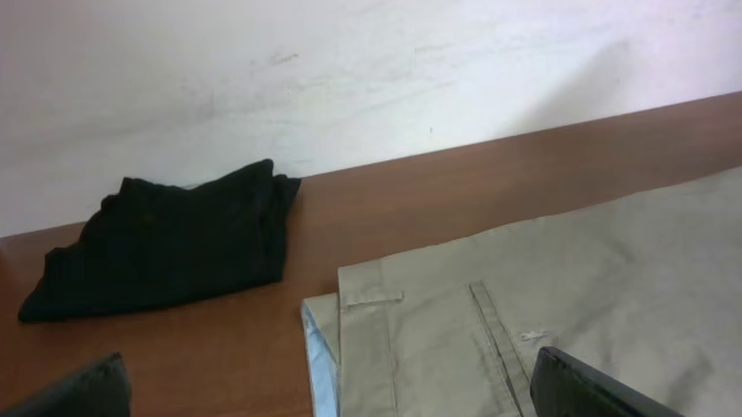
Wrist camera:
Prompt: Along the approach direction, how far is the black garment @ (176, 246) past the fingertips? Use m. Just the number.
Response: 0.352

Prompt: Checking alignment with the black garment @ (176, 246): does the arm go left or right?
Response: left

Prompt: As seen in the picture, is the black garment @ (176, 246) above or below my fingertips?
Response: above

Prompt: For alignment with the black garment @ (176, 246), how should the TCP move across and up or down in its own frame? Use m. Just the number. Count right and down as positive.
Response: -0.183, 0.163

